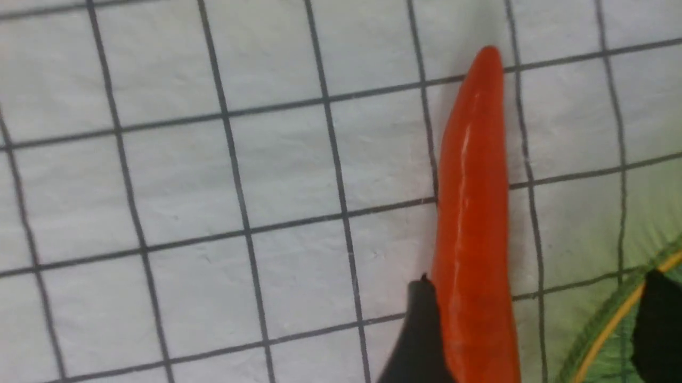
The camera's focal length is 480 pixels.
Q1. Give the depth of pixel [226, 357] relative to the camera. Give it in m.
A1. The camera is 0.210 m from pixel [226, 357].

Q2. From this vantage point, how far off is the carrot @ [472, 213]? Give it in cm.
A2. About 19.7 cm from the camera.

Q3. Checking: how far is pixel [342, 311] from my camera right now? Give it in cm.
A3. The camera is 21.5 cm from pixel [342, 311].

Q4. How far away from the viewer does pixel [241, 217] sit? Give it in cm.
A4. Its depth is about 20.7 cm.

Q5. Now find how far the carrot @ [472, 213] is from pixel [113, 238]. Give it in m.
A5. Roughly 0.148 m in a straight line.

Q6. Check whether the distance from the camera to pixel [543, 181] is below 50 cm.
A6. yes

